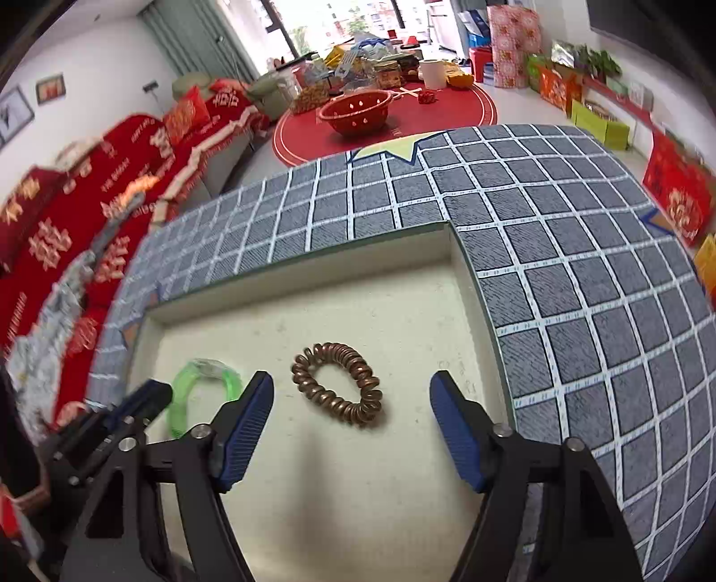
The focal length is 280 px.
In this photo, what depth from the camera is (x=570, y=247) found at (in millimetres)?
152

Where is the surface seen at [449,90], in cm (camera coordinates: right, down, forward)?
(29.8, -65.0, 60.1)

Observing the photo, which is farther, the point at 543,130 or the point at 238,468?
the point at 543,130

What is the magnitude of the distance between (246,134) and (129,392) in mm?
2041

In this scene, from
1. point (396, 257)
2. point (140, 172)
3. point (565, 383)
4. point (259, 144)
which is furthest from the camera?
point (259, 144)

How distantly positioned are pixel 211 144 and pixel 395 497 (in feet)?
5.576

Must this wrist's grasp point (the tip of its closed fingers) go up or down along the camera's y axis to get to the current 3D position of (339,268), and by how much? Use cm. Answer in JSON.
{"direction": "up", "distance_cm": 6.2}

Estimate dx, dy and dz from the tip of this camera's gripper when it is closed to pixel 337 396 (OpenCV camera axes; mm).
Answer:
(-9, 15, 20)

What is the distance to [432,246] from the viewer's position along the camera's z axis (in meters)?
0.165

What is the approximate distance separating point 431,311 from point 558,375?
8.9 cm

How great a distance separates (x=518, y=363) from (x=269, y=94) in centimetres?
243.6

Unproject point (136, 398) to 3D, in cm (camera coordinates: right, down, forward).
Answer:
(-15.2, 6.6, 14.4)

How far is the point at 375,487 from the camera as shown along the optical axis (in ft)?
0.402

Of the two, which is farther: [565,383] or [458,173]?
[458,173]

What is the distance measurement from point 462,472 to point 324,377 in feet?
0.352

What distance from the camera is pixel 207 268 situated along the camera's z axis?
273 millimetres

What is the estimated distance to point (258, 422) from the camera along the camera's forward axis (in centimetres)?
9.4

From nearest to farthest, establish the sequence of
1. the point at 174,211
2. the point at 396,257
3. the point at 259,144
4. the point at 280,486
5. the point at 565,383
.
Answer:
the point at 565,383
the point at 280,486
the point at 396,257
the point at 174,211
the point at 259,144

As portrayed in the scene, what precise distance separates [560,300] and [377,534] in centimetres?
17.6

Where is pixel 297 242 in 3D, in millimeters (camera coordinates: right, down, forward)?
(-47, -57, 240)

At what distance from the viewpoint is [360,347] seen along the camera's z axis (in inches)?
6.59

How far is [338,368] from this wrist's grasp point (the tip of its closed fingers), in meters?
0.036

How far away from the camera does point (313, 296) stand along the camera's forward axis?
0.198m

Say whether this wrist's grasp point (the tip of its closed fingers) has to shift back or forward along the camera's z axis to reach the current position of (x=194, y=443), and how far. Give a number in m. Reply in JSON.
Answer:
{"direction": "back", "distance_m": 0.063}

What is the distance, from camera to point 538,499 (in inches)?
3.54

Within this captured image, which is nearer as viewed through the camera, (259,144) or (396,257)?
(396,257)

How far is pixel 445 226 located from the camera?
0.507ft
